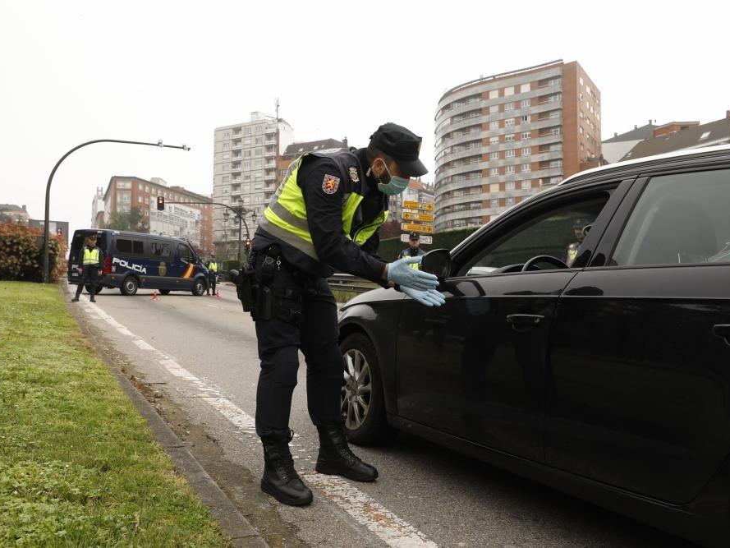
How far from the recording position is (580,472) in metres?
2.31

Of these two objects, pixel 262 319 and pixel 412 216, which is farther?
pixel 412 216

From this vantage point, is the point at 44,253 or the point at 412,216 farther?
the point at 44,253

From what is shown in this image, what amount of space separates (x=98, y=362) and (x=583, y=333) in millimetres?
4976

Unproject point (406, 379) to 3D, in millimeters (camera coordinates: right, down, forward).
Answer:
(214, 537, 3258)

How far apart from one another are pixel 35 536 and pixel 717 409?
2253 millimetres

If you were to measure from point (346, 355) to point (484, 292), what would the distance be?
4.45ft

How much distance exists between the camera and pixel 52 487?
2.64 meters

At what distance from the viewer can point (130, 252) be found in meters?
22.8

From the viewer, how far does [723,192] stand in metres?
2.22

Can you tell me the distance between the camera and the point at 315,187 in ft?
9.45

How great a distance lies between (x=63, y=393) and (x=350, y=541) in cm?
280

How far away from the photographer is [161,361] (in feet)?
23.8

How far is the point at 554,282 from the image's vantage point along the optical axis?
8.25 feet

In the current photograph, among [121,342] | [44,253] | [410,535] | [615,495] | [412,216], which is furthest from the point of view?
[44,253]

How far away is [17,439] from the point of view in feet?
10.7

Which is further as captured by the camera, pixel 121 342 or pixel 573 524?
pixel 121 342

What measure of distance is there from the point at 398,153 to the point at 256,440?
6.82 feet

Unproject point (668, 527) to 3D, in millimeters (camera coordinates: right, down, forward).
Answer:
(961, 804, 2021)

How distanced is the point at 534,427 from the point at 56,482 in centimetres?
200

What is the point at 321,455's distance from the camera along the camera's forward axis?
11.2 feet

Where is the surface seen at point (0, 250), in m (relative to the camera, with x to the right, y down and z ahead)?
(-14.47, -0.95, 25.25)

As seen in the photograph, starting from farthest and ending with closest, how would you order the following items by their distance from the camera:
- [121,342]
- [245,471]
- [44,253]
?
[44,253] → [121,342] → [245,471]
